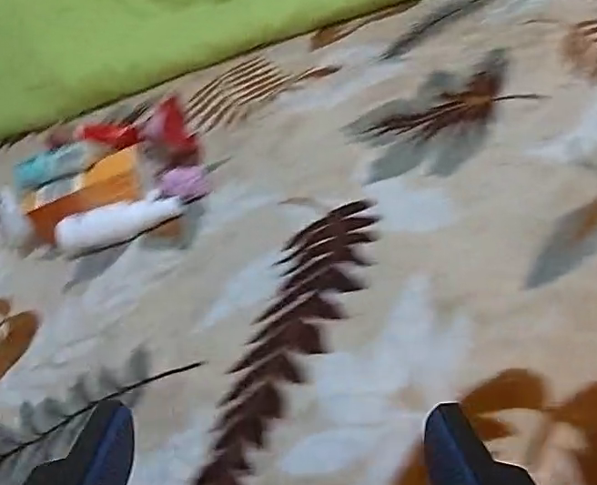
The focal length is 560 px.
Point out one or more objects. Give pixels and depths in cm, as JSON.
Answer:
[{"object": "orange box", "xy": [97, 186], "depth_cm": 40.9}]

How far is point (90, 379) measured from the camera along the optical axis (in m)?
0.31

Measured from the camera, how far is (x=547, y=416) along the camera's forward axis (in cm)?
21.0

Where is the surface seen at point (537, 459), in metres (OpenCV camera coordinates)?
(0.098, 0.087, 0.200)

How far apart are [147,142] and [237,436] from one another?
308 millimetres

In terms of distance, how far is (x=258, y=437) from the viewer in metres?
0.25

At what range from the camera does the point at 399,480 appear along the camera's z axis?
0.700 ft

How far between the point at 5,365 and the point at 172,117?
233 mm

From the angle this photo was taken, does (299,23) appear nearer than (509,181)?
No

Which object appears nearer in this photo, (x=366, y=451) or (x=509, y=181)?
(x=366, y=451)

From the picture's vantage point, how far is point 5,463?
0.28 m

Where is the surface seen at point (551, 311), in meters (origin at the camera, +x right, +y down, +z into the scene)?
(0.119, 0.031, 0.242)

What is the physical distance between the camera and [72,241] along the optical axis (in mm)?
404

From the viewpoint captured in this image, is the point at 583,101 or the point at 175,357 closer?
the point at 175,357

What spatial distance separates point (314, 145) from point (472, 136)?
121mm

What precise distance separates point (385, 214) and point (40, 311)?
254 millimetres

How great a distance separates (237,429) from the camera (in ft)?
0.83

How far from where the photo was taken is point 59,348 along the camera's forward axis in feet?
1.10
